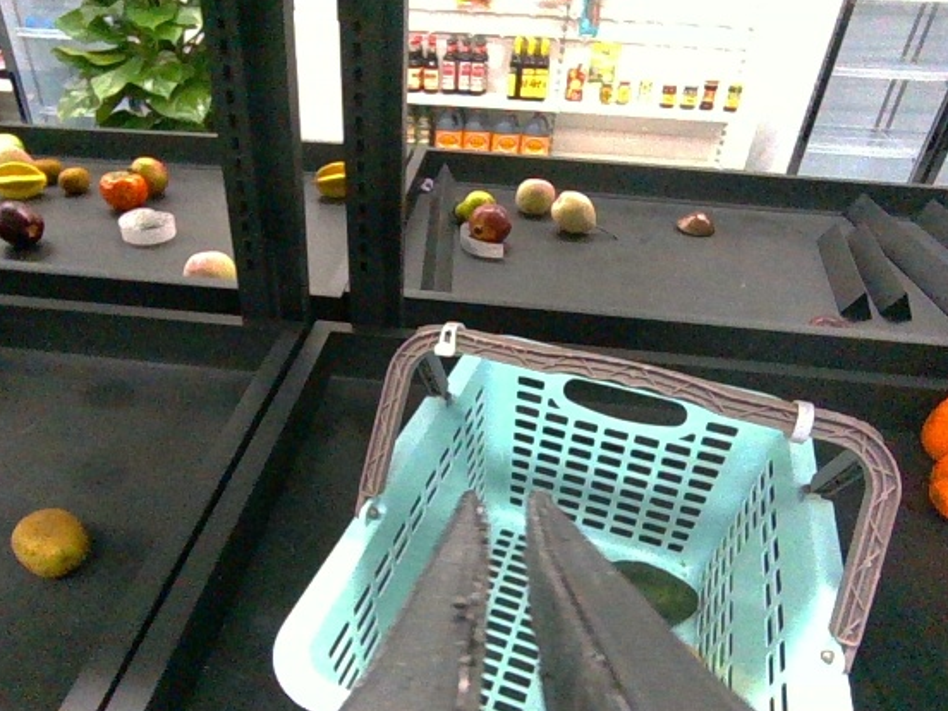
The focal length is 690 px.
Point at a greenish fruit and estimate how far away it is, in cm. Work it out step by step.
Pixel: (48, 541)
Opposite edges: (26, 517), (77, 568)
Apparent size = sqrt((77 - 26)**2 + (568 - 517)**2) = 72 px
Actual size ~ 6.9 cm
Distance = focal length * actual size / apparent size = 690 * 6.9 / 72 = 66.1 cm
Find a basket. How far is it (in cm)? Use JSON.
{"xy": [636, 476], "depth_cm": 64.9}
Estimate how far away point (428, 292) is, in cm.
101.8
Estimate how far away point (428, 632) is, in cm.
7.0
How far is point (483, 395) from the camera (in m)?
0.655
